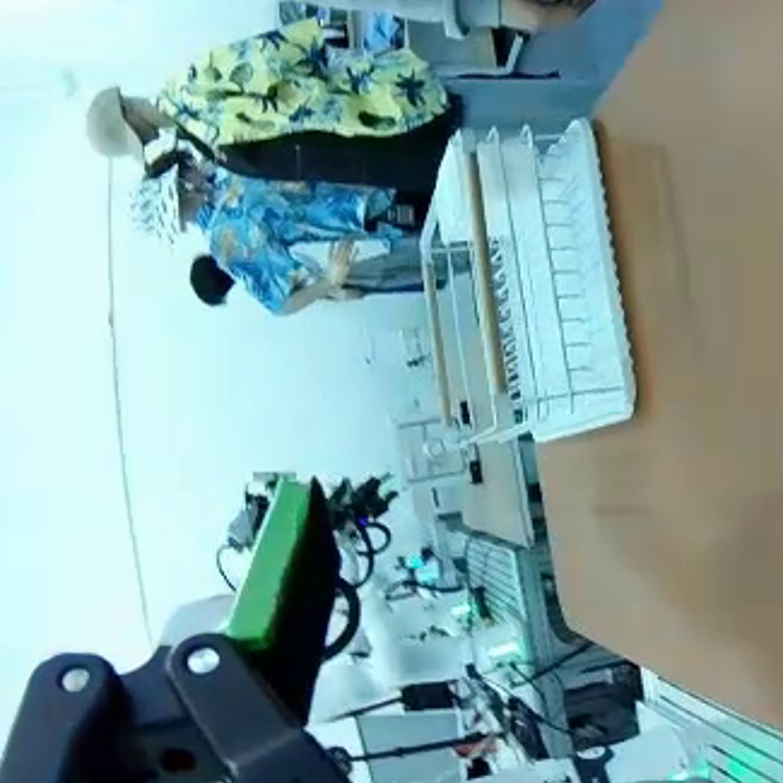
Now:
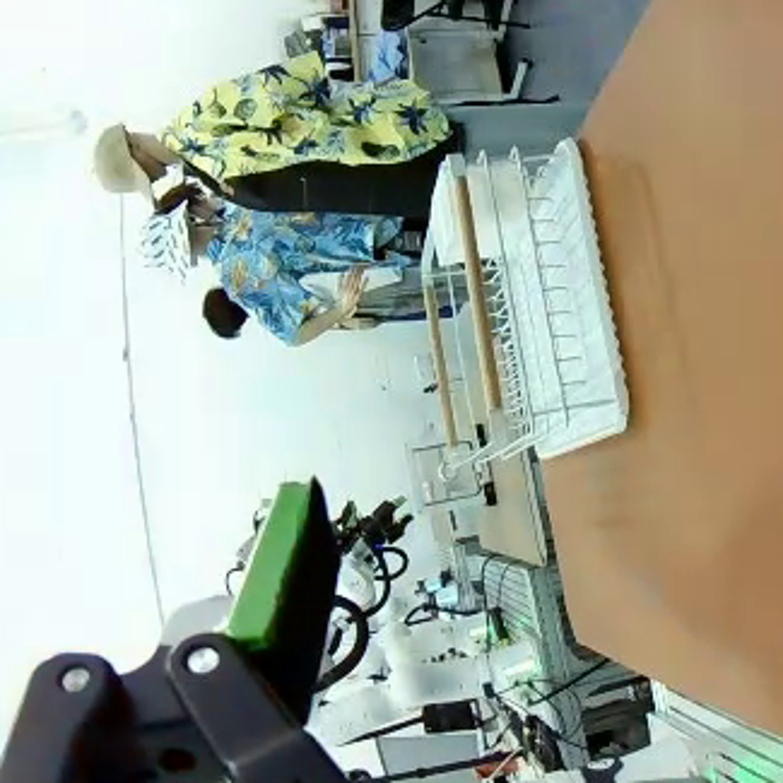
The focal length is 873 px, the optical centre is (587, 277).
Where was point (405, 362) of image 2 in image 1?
[391, 335]
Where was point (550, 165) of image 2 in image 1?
[562, 144]
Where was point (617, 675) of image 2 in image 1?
[602, 659]
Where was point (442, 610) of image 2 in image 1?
[421, 587]
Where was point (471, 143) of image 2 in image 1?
[469, 117]
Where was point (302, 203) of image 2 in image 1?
[295, 172]
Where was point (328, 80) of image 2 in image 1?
[326, 48]
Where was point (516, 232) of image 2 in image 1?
[526, 212]
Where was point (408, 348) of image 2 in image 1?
[393, 320]
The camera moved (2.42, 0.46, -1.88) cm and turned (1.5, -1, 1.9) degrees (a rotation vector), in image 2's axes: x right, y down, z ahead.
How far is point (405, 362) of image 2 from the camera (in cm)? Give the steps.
Same point in image 1: (391, 335)
Lens distortion: small
Without the rotation = (391, 335) rotated by (-1.5, 1, -1.9) degrees = (409, 364)
Shift in x = 409 - 405 = 4 px, too small to triangulate
Estimated depth ≈ 408.1 cm
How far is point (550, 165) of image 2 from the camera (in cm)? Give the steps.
Same point in image 1: (562, 144)
Lens distortion: small
Without the rotation = (562, 144) rotated by (-1.5, 1, -1.9) degrees = (573, 168)
Shift in x = 573 - 550 = 23 px
Pixels from centre = 573 - 587 = -14 px
Depth = (focal length · move right - pixels from centre · move ahead) / shift = (873 · 2.42 - (-14) · (-1.88)) / 23 = (2112.66 - 26.32) / 23 = 2086.34 / 23 = 90.7 cm
